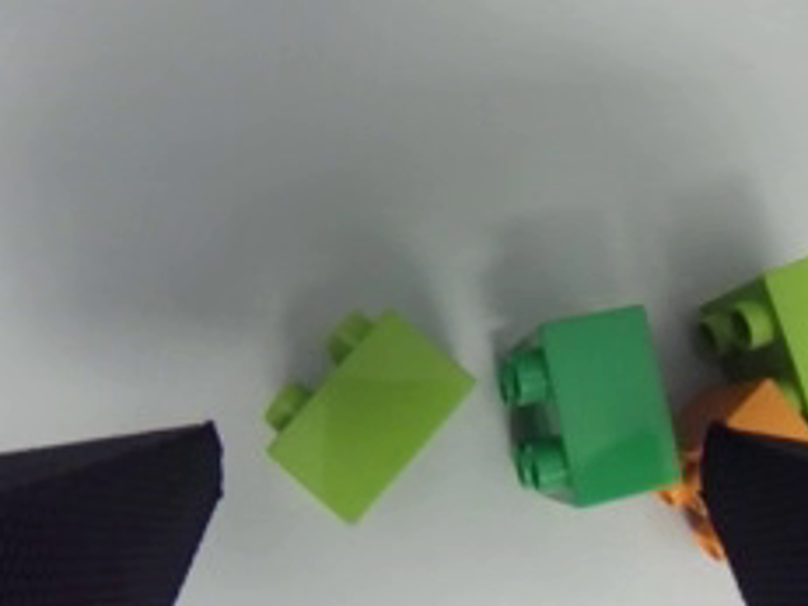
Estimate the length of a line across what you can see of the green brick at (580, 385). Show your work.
Actual size ≈ 3.0 cm
Opposite edges: (567, 322), (604, 500)
Size in pixels = √((604 - 567)² + (500 - 322)²) = 182 px
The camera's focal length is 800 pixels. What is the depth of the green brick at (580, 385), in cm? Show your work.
Depth = focal length · actual size / size in pixels = 800 · 3.0 / 182 = 13.2 cm
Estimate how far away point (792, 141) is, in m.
0.179
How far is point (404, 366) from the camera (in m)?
0.127
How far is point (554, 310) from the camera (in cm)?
16.3
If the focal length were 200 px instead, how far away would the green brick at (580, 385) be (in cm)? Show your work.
Depth = focal length · actual size / size in pixels = 200 · 3.0 / 182 = 3.3 cm
